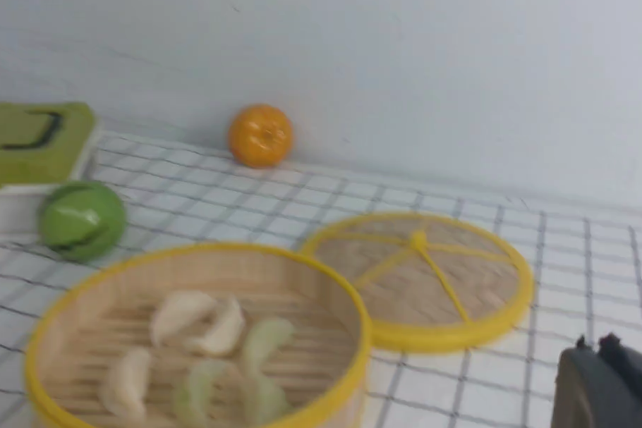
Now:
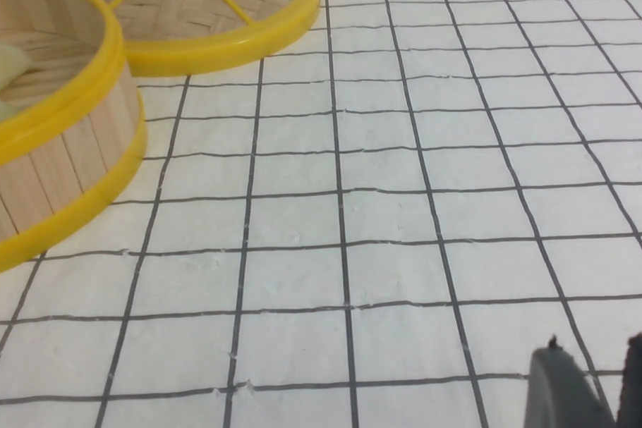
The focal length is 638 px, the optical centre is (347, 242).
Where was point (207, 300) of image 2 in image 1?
out of view
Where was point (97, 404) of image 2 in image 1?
out of view
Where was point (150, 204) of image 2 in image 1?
out of view
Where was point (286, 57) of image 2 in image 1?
[489, 354]
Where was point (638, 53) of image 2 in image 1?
out of view
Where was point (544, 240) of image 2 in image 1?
out of view
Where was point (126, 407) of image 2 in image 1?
out of view
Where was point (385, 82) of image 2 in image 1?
hidden
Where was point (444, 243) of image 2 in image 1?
out of view
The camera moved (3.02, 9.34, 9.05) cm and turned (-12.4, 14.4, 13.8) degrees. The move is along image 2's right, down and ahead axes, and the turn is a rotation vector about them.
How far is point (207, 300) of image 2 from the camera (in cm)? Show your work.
Match in image 1: out of view, so can't triangulate
Depth by eye ≈ 28.6 cm
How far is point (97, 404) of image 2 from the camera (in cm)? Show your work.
Match in image 1: out of view, so can't triangulate
Depth by eye ≈ 24.8 cm
